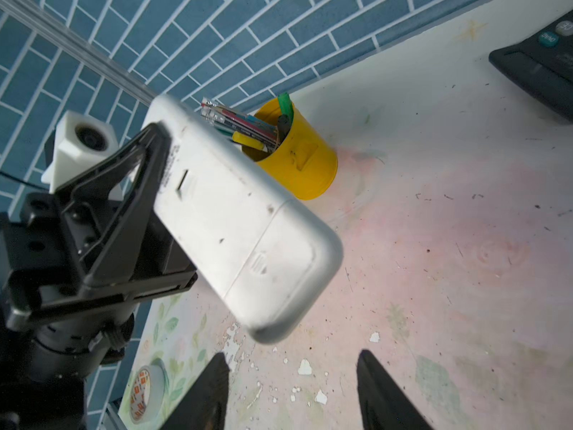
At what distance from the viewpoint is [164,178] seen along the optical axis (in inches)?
5.18

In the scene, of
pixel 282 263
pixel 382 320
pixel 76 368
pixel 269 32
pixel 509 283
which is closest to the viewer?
pixel 282 263

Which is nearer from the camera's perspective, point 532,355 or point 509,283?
point 532,355

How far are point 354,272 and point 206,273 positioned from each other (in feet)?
0.765

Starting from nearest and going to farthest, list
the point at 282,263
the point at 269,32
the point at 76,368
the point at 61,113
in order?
the point at 282,263 → the point at 76,368 → the point at 269,32 → the point at 61,113

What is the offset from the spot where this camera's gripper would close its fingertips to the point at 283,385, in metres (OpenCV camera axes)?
(-0.004, 0.158, 0.221)

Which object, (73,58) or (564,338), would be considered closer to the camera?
(564,338)

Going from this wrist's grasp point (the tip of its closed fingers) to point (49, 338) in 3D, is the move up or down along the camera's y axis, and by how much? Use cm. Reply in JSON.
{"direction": "down", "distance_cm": 2.0}

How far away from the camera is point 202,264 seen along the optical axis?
11.5cm

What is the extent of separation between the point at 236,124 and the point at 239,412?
0.377m

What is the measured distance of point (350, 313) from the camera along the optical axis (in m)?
0.291

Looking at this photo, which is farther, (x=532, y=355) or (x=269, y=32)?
(x=269, y=32)

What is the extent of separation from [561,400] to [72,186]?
362 millimetres

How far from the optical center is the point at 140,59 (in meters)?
0.588

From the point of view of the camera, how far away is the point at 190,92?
65.6 cm

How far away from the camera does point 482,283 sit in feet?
0.734

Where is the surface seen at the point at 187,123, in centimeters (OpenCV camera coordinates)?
(-5.0, -4.3, 12.5)

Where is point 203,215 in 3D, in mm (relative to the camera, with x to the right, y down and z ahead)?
(-39, 1, 115)

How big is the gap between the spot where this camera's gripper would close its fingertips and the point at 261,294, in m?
0.027

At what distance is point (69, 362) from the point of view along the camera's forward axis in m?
0.166

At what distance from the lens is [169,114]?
0.430ft

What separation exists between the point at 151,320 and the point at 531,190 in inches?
28.22

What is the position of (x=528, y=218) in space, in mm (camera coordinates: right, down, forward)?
(222, 3, 219)

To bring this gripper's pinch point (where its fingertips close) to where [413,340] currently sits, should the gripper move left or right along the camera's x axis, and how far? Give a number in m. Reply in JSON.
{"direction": "right", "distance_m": 0.130}

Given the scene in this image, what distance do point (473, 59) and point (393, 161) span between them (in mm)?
145

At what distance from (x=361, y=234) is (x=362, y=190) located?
0.059m

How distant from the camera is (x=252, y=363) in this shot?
356 mm
